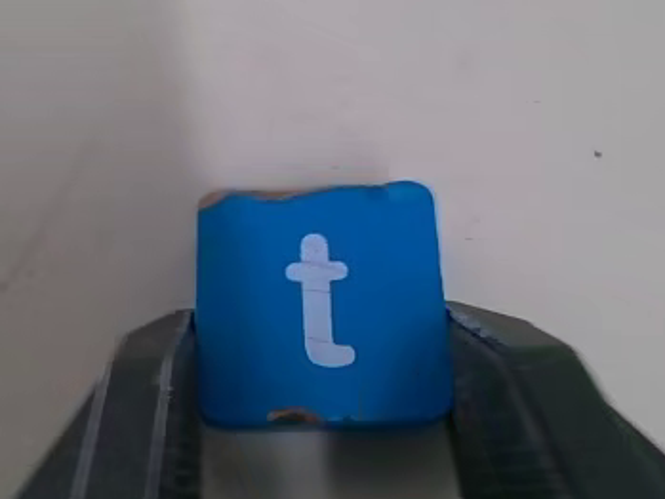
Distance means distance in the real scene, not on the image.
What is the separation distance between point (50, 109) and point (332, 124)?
0.142 ft

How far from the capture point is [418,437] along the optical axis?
0.10 metres

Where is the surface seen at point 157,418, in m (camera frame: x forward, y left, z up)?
(0.072, 0.017, -0.017)

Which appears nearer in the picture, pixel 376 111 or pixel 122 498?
pixel 122 498

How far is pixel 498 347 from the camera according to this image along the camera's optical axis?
8.6 cm

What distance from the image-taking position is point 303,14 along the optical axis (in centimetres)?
12.1

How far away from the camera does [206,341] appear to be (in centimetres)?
9.8

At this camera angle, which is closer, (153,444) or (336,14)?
(153,444)

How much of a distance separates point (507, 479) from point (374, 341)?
0.03m

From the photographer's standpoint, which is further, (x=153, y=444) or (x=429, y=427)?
(x=429, y=427)

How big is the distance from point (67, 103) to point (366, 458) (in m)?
0.07

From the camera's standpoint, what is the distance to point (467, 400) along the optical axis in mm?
92

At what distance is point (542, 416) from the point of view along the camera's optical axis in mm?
73

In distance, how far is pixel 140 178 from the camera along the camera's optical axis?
10.8cm

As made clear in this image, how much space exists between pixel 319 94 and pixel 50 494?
73 mm

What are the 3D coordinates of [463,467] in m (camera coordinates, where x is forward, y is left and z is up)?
(0.094, -0.016, -0.027)

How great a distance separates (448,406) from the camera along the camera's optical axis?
96 millimetres

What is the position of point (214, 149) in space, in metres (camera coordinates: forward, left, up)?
(0.110, 0.017, 0.015)

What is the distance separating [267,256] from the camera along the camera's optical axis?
0.335 ft

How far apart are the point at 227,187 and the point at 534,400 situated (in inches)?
2.10
